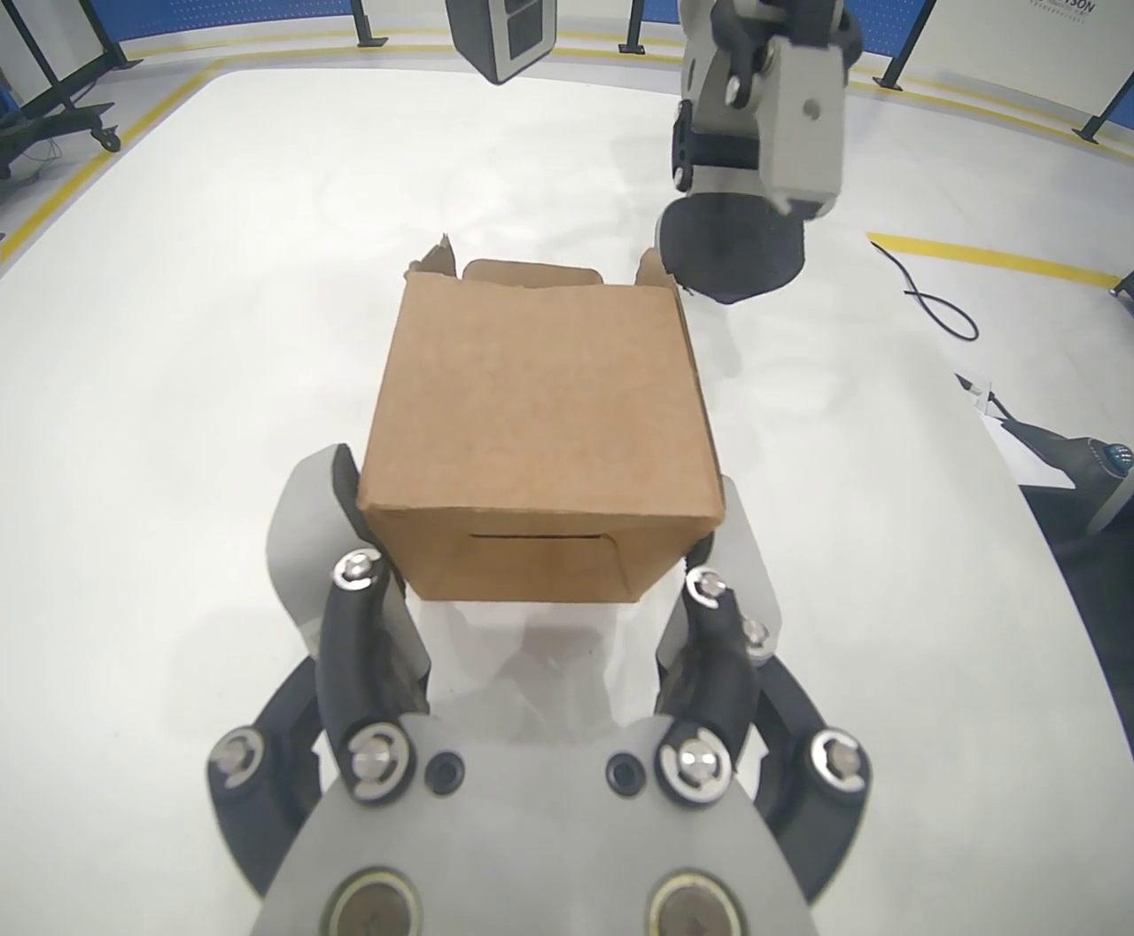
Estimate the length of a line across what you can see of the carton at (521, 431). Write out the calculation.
Real span: about 7.9 cm
Endpoints: (370, 429), (711, 434)
Apparent span = sqrt((711 - 370)^2 + (434 - 429)^2) = 341 px
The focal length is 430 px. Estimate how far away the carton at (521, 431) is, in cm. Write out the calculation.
Distance from the camera = focal length * real span / apparent span = 430 * 7.9 / 341 = 10.0 cm
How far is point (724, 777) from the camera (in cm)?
5.4
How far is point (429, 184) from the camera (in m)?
0.301
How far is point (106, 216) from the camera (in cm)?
26.8
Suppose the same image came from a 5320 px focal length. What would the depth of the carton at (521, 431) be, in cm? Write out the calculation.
Distance from the camera = focal length * real span / apparent span = 5320 * 7.9 / 341 = 123.2 cm
